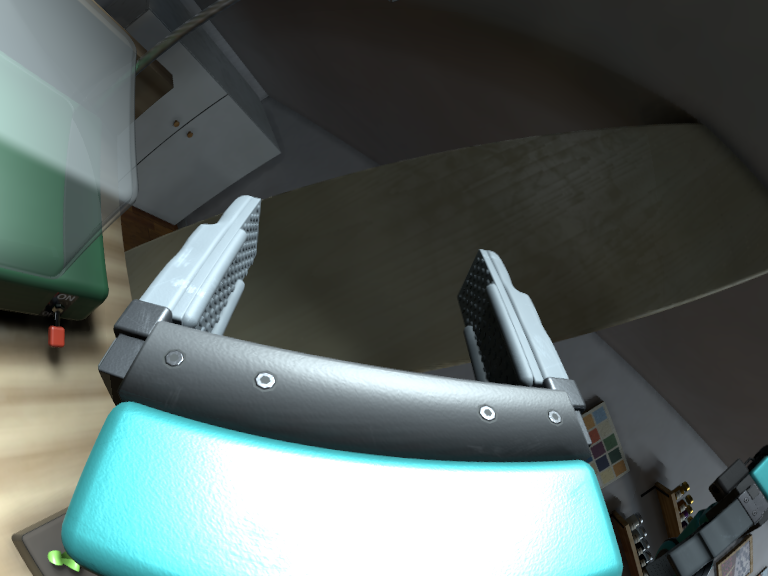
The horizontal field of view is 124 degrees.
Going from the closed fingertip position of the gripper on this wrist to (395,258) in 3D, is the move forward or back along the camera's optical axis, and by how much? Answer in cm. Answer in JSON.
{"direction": "forward", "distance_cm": 21.0}

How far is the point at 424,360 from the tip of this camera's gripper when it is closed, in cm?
21.2

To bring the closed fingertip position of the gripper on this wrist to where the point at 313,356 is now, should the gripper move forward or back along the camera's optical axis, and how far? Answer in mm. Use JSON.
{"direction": "back", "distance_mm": 85}

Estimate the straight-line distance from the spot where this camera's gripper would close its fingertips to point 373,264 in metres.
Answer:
0.213

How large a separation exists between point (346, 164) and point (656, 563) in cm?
185.7

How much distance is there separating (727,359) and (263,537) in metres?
1.137

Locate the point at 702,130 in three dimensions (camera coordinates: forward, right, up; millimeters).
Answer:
(310, 433, 214)

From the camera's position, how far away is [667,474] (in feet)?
3.885

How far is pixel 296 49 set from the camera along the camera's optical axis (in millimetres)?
1066

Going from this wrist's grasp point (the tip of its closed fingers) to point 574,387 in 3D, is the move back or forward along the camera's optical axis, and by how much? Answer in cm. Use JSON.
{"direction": "back", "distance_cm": 6.1}

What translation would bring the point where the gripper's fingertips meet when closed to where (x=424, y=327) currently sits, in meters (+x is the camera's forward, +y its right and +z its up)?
(0.193, 0.047, -0.055)

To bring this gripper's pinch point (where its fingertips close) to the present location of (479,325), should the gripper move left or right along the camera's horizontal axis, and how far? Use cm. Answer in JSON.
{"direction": "right", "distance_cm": 4.6}

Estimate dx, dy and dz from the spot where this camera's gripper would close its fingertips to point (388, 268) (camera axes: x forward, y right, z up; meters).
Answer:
(0.210, 0.012, 0.003)

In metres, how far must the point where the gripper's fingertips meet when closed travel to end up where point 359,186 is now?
0.251

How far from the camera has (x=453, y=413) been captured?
6.4cm

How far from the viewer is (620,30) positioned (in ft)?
0.998

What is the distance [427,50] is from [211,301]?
77.6cm

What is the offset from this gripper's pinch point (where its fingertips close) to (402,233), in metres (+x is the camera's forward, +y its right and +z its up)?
(0.213, 0.027, 0.040)

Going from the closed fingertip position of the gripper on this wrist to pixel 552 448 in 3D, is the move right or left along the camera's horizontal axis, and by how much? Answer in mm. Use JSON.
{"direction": "right", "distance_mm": 42}

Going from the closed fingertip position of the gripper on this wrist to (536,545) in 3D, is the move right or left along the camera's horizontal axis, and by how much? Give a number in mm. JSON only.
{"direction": "right", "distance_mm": 33}
